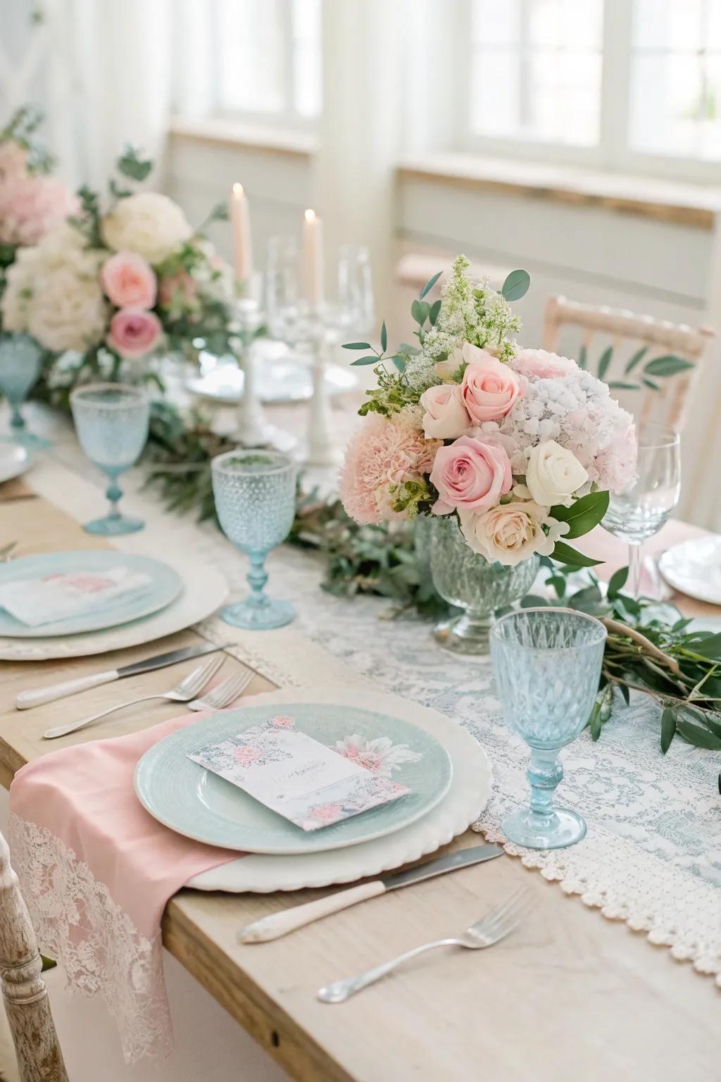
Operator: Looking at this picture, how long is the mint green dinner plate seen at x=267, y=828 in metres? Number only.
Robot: 0.25
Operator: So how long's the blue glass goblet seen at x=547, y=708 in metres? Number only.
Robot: 0.18
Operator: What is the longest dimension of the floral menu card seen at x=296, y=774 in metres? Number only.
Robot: 0.17
